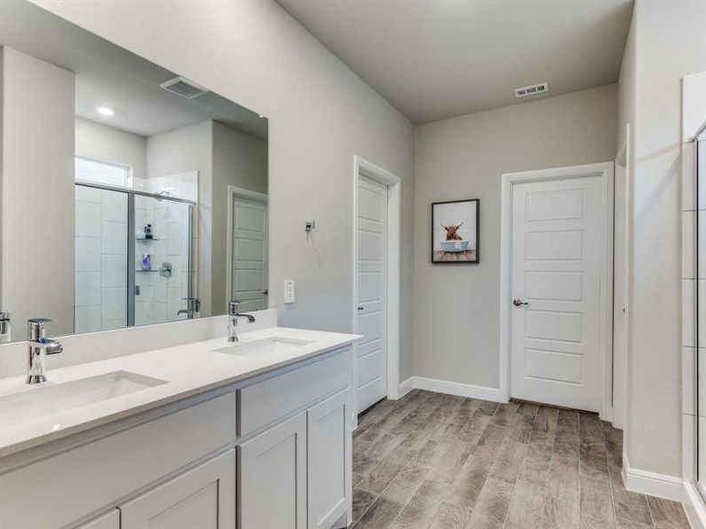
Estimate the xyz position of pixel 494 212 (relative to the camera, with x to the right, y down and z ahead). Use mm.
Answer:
(1298, -474, 3675)

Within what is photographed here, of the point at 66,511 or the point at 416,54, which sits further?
the point at 416,54

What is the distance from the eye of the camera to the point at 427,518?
196 cm

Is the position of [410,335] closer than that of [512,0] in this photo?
No

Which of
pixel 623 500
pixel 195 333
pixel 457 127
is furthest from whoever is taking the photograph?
pixel 457 127

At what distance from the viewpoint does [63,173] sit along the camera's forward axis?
4.37 ft

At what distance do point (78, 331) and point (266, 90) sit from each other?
1522 millimetres

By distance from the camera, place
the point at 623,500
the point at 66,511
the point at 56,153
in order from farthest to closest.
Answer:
the point at 623,500 → the point at 56,153 → the point at 66,511

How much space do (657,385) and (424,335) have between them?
6.86 feet

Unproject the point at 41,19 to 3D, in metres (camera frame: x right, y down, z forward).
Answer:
(-1.00, -0.79, 1.28)

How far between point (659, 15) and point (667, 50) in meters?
0.20

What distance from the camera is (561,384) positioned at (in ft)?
11.5

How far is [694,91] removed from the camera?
2.09m

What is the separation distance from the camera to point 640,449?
2.20 m

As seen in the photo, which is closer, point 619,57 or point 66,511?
point 66,511

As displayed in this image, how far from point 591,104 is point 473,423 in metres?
2.78

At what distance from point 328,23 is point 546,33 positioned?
140 centimetres

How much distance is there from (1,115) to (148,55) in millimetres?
608

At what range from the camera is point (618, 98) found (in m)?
3.13

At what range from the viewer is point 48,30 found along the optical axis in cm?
130

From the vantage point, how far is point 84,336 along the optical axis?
1367 millimetres

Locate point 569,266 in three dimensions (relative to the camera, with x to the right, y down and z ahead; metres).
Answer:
(1.86, 0.02, 3.44)

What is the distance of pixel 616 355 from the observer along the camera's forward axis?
312 cm
